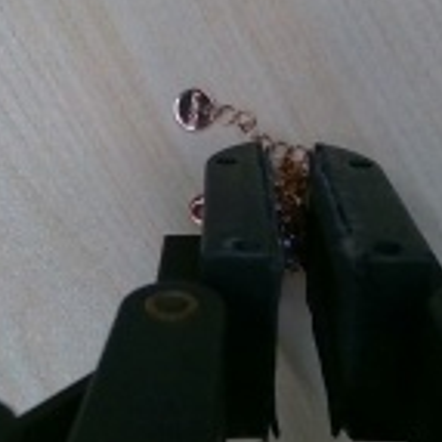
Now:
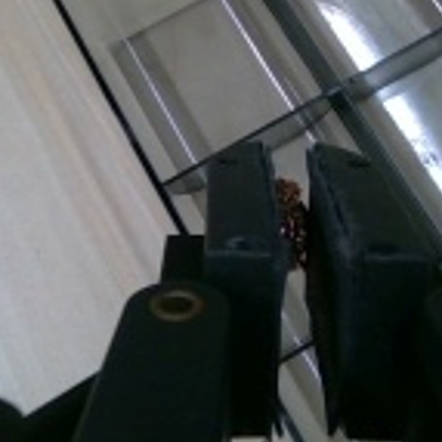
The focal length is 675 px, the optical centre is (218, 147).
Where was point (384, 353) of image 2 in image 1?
on the gripper
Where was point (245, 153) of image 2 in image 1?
on the gripper
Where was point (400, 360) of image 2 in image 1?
on the gripper
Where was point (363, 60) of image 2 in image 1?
out of view
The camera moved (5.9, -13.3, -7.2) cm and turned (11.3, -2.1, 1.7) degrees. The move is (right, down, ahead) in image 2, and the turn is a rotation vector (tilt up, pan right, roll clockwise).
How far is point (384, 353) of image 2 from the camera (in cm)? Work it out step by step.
Match in image 1: it moves with the camera, so can't triangulate
Depth by eye: about 7.3 cm
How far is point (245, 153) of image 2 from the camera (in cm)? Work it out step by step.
Match in image 1: it moves with the camera, so can't triangulate
Depth by eye: about 10.5 cm
